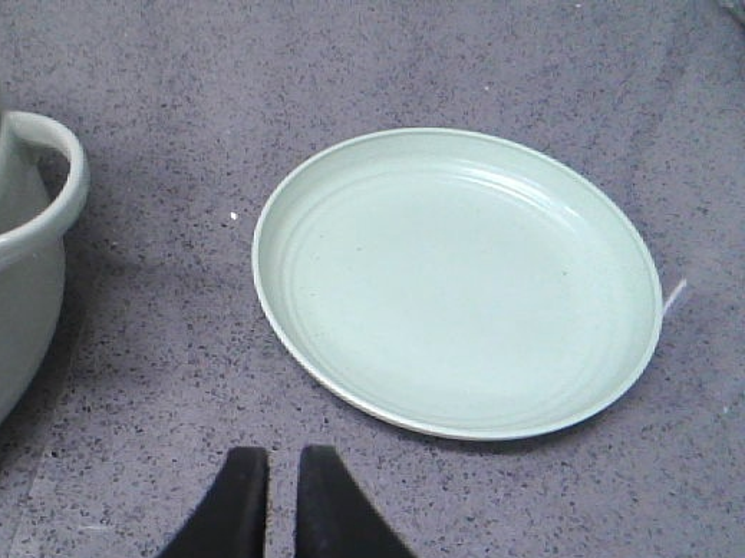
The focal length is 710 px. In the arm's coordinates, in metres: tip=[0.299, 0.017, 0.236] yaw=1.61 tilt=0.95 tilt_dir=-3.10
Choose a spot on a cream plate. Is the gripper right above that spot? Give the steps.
Cream plate: at (447, 276)
Going straight down, the gripper lands at: (285, 501)
Offset right in the image ≈ 0.086 m
Offset up in the image ≈ 0.184 m
Image right, in the arm's axes = (cos(yaw), sin(yaw)) = (cos(1.61), sin(1.61)) = (-0.039, 0.999)
Image up, in the arm's axes = (-sin(yaw), cos(yaw)) = (-0.999, -0.039)
Move = offset right * image right + offset up * image up = 0.086 * (-0.039, 0.999) + 0.184 * (-0.999, -0.039) = (-0.187, 0.079) m
Goal = tip + move = (0.299, 0.017) + (-0.187, 0.079) = (0.112, 0.096) m
Distance to move = sqrt((-0.187)^2 + 0.079^2) = 0.203 m
Lined up (within 0.02 m)? 0.203 >= 0.02, so no
